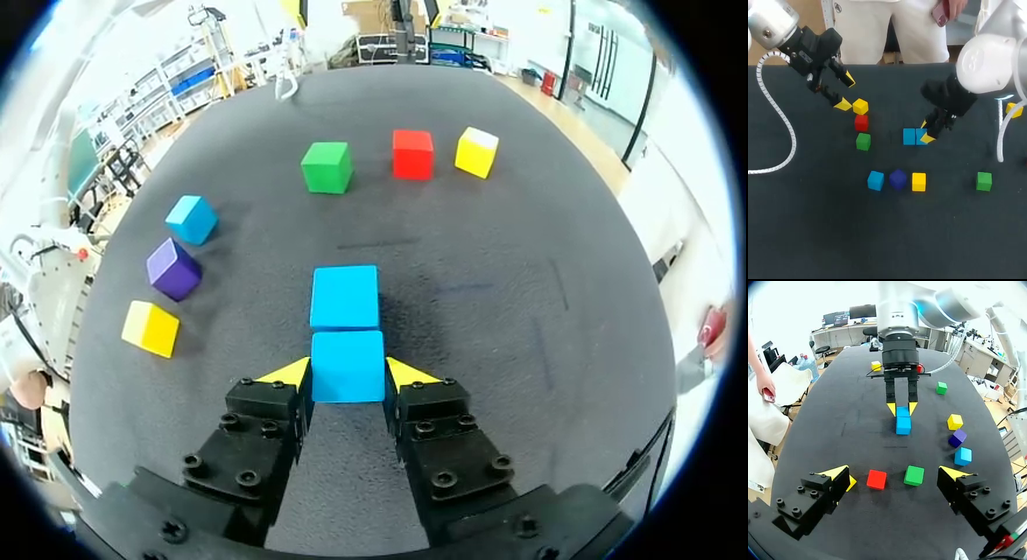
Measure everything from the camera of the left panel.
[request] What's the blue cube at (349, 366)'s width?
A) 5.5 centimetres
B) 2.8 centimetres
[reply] B
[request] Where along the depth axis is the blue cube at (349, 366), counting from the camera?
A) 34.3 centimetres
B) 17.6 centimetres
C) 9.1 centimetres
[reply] C
